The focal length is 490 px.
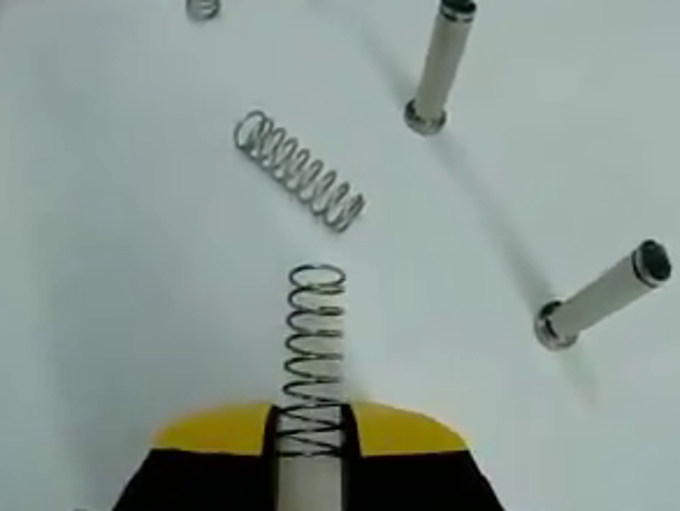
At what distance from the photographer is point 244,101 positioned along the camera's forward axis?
0.607 ft

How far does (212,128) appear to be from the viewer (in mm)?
178

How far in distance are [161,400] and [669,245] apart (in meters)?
0.200

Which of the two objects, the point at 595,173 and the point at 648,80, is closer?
the point at 595,173

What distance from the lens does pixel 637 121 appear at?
0.199 m

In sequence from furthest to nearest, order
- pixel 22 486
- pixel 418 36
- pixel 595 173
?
pixel 418 36
pixel 595 173
pixel 22 486

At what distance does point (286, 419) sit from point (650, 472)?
12.9 cm

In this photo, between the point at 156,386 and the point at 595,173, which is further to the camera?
the point at 595,173

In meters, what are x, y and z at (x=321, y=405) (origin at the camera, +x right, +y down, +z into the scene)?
(-0.005, 0.044, 0.140)

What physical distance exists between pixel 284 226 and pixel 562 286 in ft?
0.330

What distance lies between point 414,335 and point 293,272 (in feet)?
0.142

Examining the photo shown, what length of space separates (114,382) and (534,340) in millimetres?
135

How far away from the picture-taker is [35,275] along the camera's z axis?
148 mm

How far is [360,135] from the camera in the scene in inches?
7.17

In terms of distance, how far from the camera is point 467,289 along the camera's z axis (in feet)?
0.527

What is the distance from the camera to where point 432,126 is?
0.183m

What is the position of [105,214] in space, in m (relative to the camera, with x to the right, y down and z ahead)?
(-0.083, -0.013, 0.160)

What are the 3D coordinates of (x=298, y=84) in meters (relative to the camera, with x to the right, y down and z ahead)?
(-0.016, -0.069, 0.190)

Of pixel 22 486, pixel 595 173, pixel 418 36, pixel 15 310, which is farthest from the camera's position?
pixel 418 36

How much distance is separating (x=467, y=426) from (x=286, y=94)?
13.9 centimetres

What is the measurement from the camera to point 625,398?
0.148 meters

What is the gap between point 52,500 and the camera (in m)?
0.120

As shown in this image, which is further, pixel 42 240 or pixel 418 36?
pixel 418 36
